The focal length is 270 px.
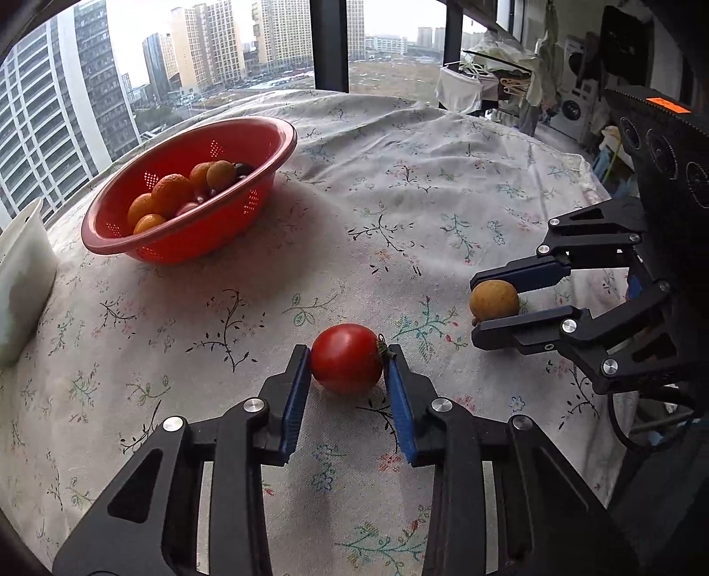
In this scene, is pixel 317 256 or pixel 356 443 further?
pixel 317 256

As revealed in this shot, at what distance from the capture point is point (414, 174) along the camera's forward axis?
0.28 meters

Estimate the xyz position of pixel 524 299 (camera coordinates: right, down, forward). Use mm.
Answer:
(130, 11, 170)

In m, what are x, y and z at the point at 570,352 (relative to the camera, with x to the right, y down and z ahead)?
(0.107, 0.032, 0.096)

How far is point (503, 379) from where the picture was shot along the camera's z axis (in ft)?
0.45

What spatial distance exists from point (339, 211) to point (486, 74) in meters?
1.79

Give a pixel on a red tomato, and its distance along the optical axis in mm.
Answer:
(347, 357), 115 mm

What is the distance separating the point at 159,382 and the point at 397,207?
23.6 centimetres

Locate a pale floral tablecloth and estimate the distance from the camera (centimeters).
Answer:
[398,185], 25.9 centimeters

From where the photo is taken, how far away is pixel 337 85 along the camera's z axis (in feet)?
2.66

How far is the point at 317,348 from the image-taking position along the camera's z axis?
0.12m

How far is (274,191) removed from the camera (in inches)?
9.89

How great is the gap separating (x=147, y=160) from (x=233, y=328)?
0.25m

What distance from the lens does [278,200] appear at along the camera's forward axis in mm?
243

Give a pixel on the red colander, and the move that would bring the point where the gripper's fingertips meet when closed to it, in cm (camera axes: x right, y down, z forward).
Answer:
[266,133], offset (-8.2, -18.9, 10.9)

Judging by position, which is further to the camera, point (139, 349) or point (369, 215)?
point (369, 215)

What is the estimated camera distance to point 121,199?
0.683 feet

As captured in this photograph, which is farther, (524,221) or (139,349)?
(524,221)

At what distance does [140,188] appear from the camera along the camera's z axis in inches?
9.16

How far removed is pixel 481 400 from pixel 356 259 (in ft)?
0.41
